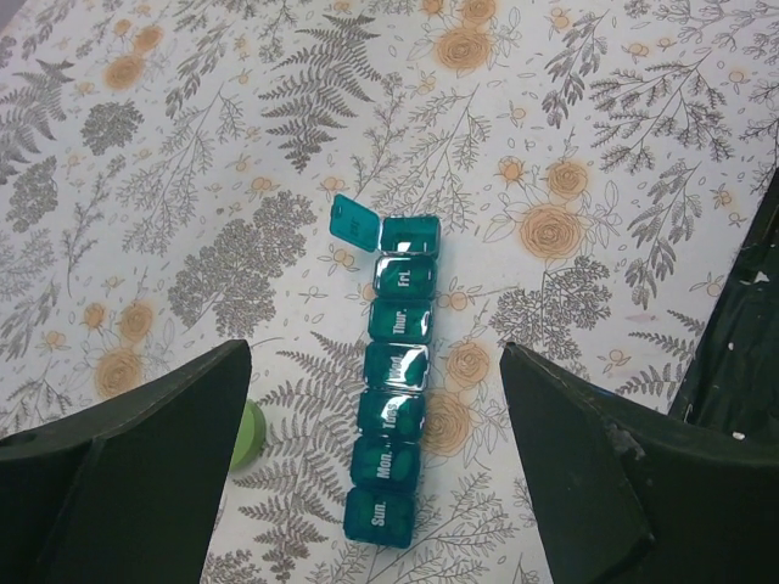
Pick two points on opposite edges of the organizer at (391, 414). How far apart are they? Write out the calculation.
Actual span ≈ 19.7 cm
Edge pixels: (358, 540), (386, 218)
Span in the image = √((386 − 358)² + (540 − 218)²) = 323 px
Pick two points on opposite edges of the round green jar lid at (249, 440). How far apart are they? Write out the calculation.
Actual span ≈ 3.8 cm
Edge pixels: (243, 466), (258, 407)
Span in the image = √((258 − 243)² + (466 − 407)²) = 61 px
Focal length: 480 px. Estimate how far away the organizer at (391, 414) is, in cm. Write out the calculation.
Depth = focal length × actual span ÷ span in the image = 480 × 19.7 ÷ 323 = 29.3 cm
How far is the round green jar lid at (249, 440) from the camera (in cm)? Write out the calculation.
Depth = focal length × actual span ÷ span in the image = 480 × 3.8 ÷ 61 = 29.9 cm
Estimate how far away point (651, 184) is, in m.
0.32
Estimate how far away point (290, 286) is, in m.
0.34
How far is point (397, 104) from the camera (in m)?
0.37
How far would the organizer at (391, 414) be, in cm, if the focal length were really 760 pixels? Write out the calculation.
Depth = focal length × actual span ÷ span in the image = 760 × 19.7 ÷ 323 = 46.4 cm
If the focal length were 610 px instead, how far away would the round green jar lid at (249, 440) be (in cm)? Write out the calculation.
Depth = focal length × actual span ÷ span in the image = 610 × 3.8 ÷ 61 = 38.0 cm
